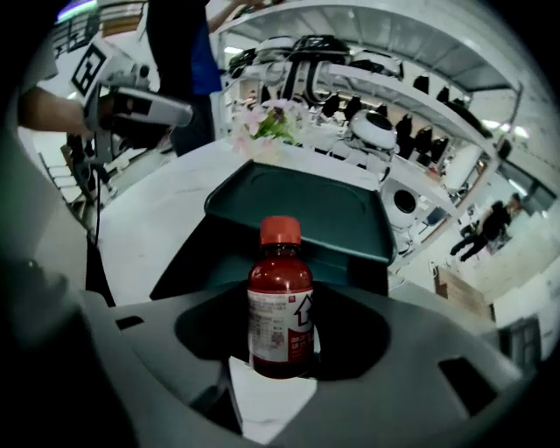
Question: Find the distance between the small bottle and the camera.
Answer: About 2.8 inches

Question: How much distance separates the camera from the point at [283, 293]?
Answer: About 2.8 inches

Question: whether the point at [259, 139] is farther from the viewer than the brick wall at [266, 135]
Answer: I don't see the brick wall anywhere in the frame.

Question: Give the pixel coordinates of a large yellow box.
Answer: This image doesn't seem to have a large yellow box in it.

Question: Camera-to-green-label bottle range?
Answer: I don't see a green-label bottle.

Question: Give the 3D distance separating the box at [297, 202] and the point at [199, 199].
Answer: About 9.3 inches

